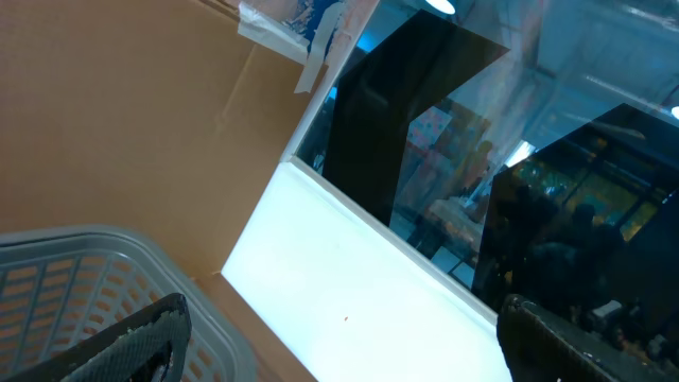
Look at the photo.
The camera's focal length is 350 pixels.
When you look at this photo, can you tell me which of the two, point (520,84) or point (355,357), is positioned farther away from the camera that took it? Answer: Point (355,357)
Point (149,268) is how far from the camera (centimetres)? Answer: 45.5 cm
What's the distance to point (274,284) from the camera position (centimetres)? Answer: 85.8 cm
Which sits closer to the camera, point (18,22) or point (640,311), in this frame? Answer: Point (18,22)
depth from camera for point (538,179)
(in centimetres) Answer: 61.6 cm
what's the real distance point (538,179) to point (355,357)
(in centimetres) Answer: 51.3 cm
